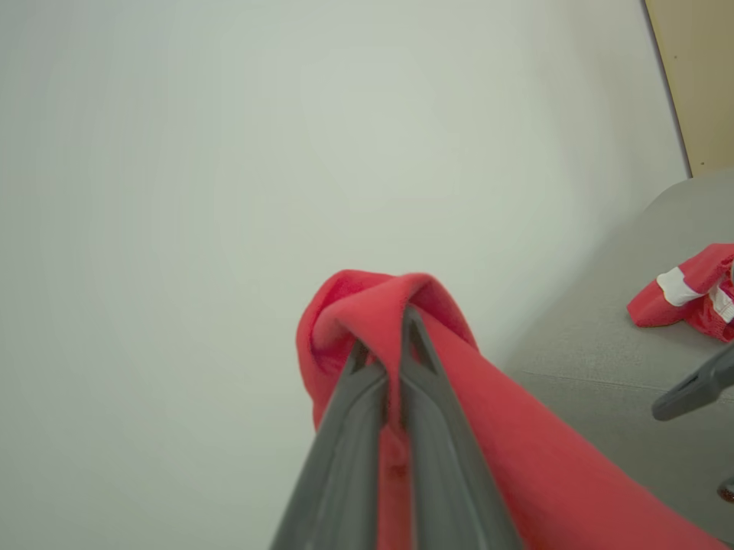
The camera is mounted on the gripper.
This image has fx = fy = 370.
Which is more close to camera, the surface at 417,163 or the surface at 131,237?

The surface at 131,237.

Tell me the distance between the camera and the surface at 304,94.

About 76.0 cm.

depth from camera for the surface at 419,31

About 90.2 cm.

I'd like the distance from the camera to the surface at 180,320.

About 64.5 cm.

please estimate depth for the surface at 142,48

About 63.1 cm.

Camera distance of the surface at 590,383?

About 56.2 cm.

